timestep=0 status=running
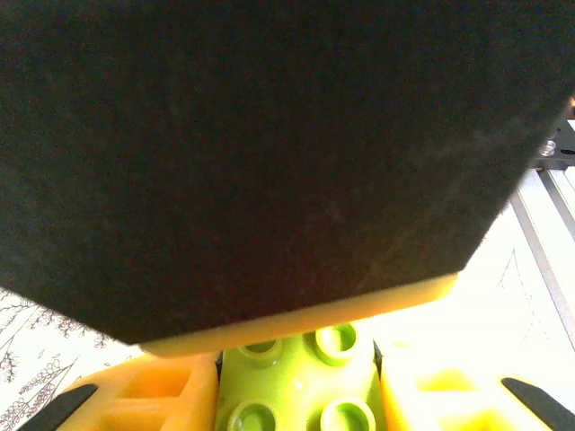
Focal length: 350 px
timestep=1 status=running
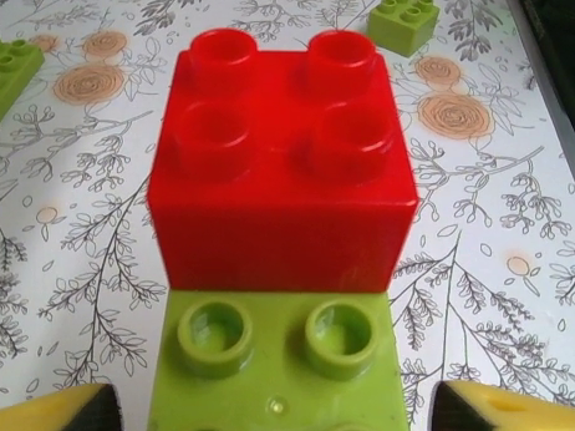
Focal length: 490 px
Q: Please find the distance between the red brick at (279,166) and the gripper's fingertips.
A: 5.2 cm
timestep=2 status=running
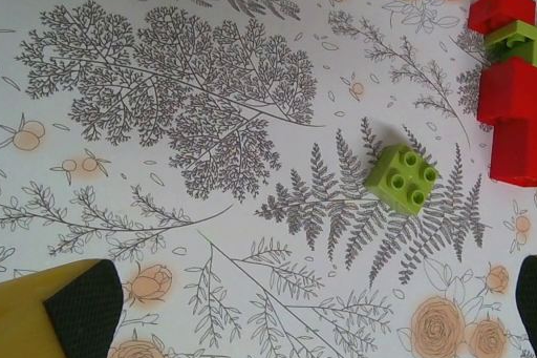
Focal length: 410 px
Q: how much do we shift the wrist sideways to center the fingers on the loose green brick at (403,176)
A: 5.2 cm right
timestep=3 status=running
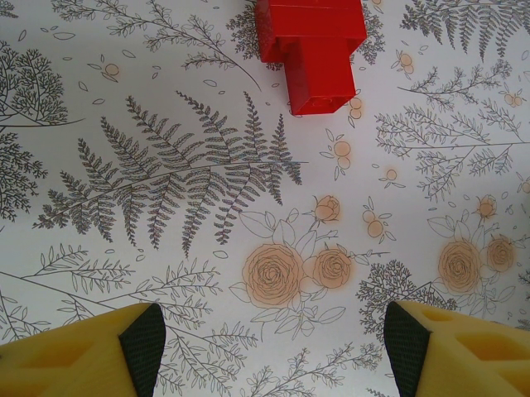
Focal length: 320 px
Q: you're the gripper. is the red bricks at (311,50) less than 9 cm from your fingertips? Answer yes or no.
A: No
